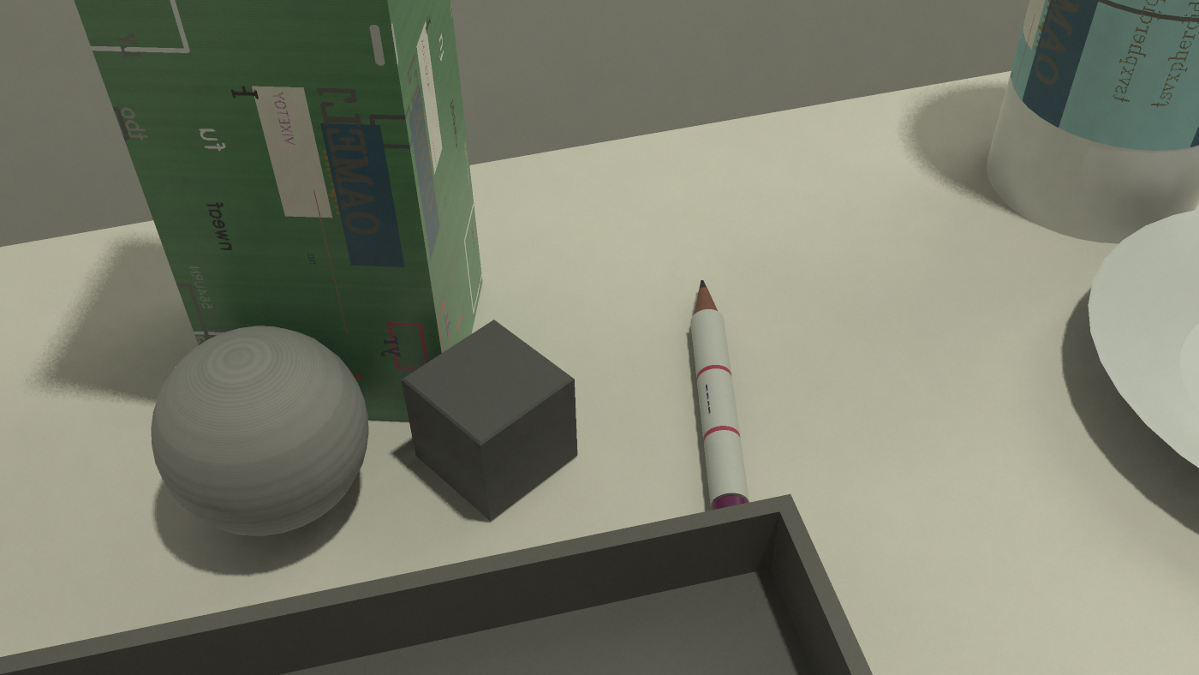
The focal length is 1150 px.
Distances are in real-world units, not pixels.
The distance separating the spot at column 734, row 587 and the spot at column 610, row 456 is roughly 58 mm.
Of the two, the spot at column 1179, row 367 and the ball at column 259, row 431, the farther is the spot at column 1179, row 367.
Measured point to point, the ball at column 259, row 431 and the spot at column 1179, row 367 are 276 mm apart.
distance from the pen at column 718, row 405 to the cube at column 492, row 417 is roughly 72 mm
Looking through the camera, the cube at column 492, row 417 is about 309 mm away.
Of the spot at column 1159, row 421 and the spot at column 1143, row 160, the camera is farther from the spot at column 1143, row 160.
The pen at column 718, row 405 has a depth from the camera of 343 mm.
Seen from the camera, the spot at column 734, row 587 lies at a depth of 307 mm.
